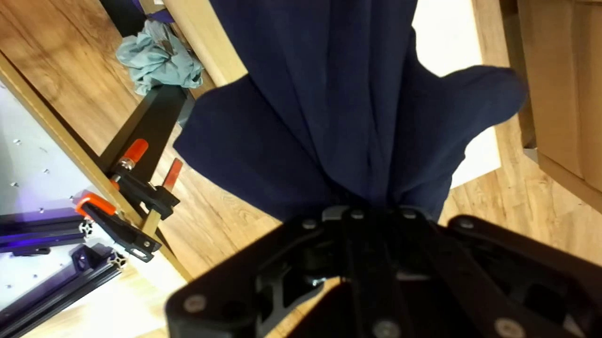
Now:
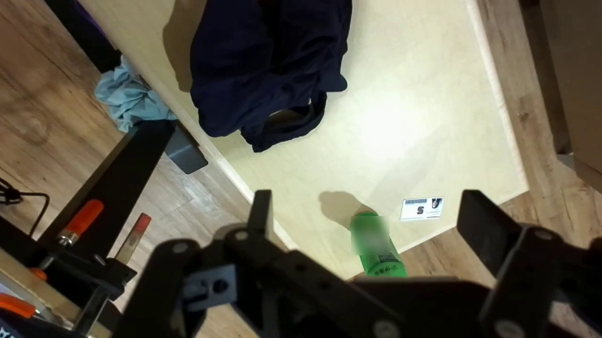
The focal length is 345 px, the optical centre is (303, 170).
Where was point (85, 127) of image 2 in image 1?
[96, 89]
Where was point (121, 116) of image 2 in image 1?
[141, 78]
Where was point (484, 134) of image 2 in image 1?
hidden
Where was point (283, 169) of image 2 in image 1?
hidden
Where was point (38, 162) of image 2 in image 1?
hidden
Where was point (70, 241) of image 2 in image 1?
[129, 166]
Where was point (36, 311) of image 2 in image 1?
[116, 212]
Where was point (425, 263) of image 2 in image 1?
hidden
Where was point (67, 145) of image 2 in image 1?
[77, 105]
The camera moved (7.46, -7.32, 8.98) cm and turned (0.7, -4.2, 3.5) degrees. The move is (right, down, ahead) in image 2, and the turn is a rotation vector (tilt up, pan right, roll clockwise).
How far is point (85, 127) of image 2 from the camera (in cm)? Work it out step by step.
Match in image 1: (96, 89)
Lens distortion: small
Corrected for the turn = (96, 89) rotated by (-0.7, 4.2, -3.5) degrees = (125, 108)
Parallax in x = 125 − 85 = 40 px
Pixels from centre = 125 − 303 = -178 px
Depth = (focal length × move right − pixels from centre × move ahead) / parallax = (345 × 7.46 − (-178) × 8.98) / 40 = (2573.7 − (-1598.44)) / 40 = 4172.14 / 40 = 104.3 cm
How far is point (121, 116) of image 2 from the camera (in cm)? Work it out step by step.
Match in image 1: (141, 78)
Lens distortion: small
Corrected for the turn = (141, 78) rotated by (-0.7, 4.2, -3.5) degrees = (166, 94)
Parallax in x = 166 − 121 = 45 px
Pixels from centre = 166 − 303 = -137 px
Depth = (focal length × move right − pixels from centre × move ahead) / parallax = (345 × 7.46 − (-137) × 8.98) / 45 = (2573.7 − (-1230.26)) / 45 = 3803.96 / 45 = 84.5 cm
